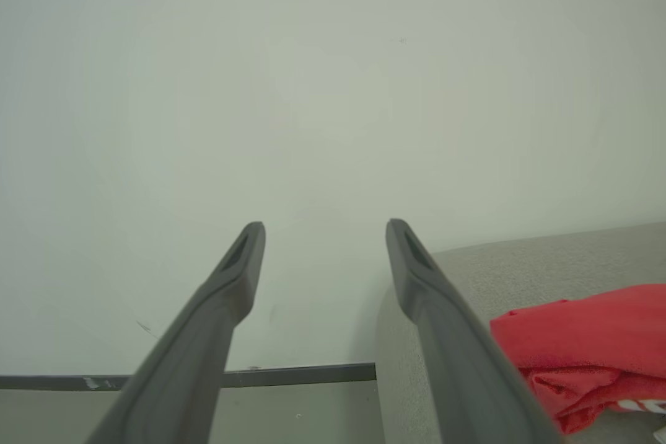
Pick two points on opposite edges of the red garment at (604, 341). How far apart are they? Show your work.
True size: about 6.3 cm
Edge pixels: (595, 295), (618, 409)
Apparent size = sqrt((618 - 595)^2 + (409 - 295)^2) = 116 px
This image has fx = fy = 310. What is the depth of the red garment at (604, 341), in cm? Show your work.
Depth = focal length * true size / apparent size = 310 * 6.3 / 116 = 16.8 cm
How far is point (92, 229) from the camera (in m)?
0.472
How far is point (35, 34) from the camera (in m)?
0.348
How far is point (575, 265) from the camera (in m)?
0.312
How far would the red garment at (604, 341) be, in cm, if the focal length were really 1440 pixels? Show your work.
Depth = focal length * true size / apparent size = 1440 * 6.3 / 116 = 78.2 cm
